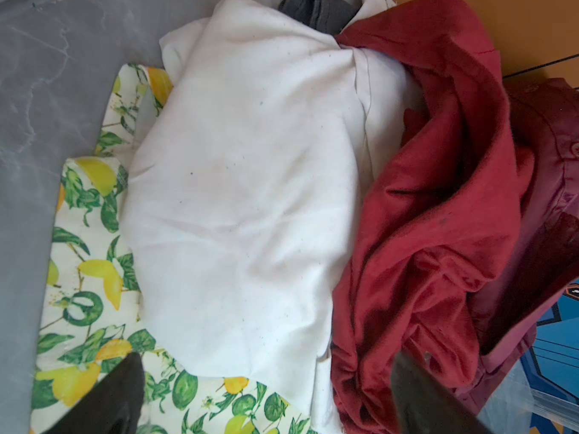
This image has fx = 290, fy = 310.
axial distance tip to the red cloth seen at (x=437, y=220) (cm): 8.5
planar fingertip move to the wanted white garment seen at (x=246, y=198) (cm; count right and down as positive): -1.3, -1.1
lateral and vertical gripper move to the red cloth seen at (x=437, y=220) (cm; use signs: + is right and down): +10.1, -0.4
the lemon-print cloth seen at (x=82, y=286) left or right of hand: left
